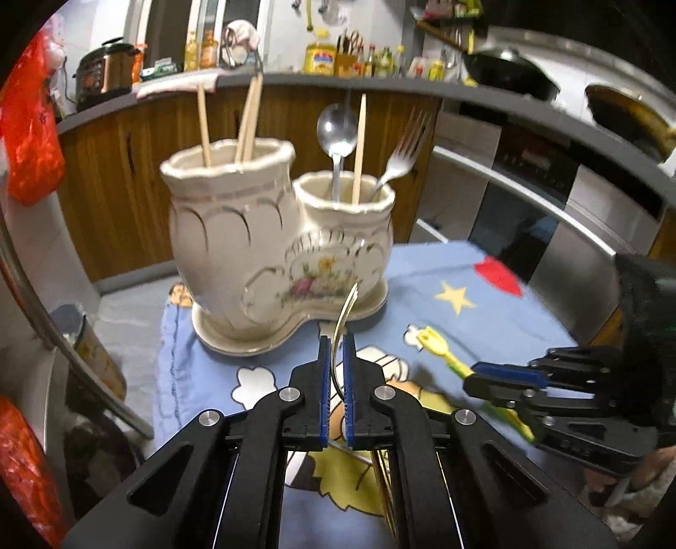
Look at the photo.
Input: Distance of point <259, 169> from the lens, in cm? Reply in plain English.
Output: The depth is 11.7cm.
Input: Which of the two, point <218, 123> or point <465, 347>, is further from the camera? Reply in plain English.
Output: I think point <218, 123>.
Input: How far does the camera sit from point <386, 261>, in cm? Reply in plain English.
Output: 20.5cm or so.
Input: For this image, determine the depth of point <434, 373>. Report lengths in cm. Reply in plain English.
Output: The camera is 20.7cm from point <434, 373>.
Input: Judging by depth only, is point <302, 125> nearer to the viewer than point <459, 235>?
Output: nope
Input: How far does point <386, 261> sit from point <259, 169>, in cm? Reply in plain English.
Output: Close to 12.4cm.
